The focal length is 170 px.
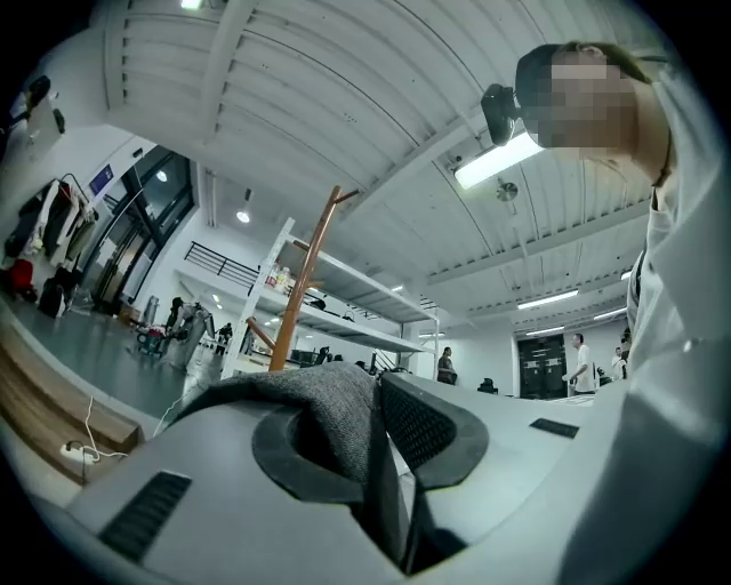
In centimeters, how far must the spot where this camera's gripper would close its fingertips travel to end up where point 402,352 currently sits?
238.8

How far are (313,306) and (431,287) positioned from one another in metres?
2.50

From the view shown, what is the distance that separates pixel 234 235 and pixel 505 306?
9330mm

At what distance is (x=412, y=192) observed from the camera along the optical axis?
1716 millimetres

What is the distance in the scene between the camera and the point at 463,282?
3119mm

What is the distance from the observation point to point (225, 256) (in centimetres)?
550.3

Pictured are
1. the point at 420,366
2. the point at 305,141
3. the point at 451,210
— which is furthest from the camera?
the point at 420,366

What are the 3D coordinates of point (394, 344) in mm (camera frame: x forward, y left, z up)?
(1678, -305, -531)

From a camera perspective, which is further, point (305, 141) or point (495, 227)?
point (495, 227)

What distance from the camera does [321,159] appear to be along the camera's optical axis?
1500mm

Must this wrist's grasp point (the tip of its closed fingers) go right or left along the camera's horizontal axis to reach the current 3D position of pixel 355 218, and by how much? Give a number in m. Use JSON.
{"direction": "left", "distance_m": 0.107}

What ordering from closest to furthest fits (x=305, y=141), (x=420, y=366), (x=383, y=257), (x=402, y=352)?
(x=305, y=141), (x=402, y=352), (x=383, y=257), (x=420, y=366)

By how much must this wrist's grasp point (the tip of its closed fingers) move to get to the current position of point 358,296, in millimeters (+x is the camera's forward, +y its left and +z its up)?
(1730, 74, 3)

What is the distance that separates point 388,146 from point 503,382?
5797 millimetres

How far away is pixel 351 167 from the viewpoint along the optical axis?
155.5 cm

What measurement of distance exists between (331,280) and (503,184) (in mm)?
1791

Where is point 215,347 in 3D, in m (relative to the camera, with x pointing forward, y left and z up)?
(5.567, 6.077, -2.295)

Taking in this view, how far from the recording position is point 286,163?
155.7cm

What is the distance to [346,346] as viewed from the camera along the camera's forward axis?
205.78 inches

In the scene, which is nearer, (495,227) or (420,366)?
(495,227)

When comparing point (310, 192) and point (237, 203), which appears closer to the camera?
point (310, 192)

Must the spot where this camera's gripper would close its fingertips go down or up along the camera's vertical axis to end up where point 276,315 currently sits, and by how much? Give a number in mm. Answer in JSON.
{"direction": "down", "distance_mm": 162}

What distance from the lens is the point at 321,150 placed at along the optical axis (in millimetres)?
1405

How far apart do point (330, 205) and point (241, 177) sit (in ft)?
6.05

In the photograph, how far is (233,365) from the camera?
2.364 ft

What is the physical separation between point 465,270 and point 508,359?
3.47 meters

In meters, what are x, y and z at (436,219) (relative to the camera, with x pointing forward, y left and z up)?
(1.983, -0.913, 0.906)
